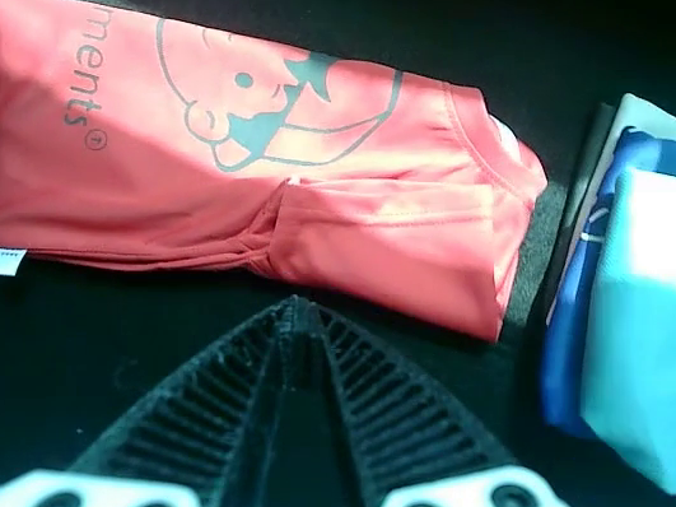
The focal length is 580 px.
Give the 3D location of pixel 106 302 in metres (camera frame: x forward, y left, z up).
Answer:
(0.313, 0.125, -0.026)

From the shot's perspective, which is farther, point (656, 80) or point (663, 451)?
point (656, 80)

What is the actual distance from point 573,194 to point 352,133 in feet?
0.432

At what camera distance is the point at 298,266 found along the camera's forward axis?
304mm

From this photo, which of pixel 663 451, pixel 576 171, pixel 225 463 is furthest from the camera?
pixel 576 171

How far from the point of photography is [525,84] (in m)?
0.340

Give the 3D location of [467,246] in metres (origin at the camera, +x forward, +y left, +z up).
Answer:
(0.297, -0.066, 0.004)

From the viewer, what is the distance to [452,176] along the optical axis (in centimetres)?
30.6

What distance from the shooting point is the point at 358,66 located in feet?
1.016

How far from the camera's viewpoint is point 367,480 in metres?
0.084

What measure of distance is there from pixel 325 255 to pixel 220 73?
0.115 m

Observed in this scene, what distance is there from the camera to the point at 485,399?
32.5 centimetres

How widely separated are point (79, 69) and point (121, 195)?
73 millimetres

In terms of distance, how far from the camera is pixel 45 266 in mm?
313

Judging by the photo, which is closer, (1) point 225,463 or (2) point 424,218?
(1) point 225,463

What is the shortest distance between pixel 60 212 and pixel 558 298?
26.3cm

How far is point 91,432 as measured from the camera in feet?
1.007

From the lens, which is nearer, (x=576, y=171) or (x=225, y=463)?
(x=225, y=463)

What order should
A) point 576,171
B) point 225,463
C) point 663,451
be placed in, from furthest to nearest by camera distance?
1. point 576,171
2. point 663,451
3. point 225,463

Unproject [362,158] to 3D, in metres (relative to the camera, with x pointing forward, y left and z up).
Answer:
(0.311, -0.013, 0.051)

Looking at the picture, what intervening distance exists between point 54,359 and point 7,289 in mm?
46

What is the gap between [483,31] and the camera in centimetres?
34.0

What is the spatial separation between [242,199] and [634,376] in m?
0.203
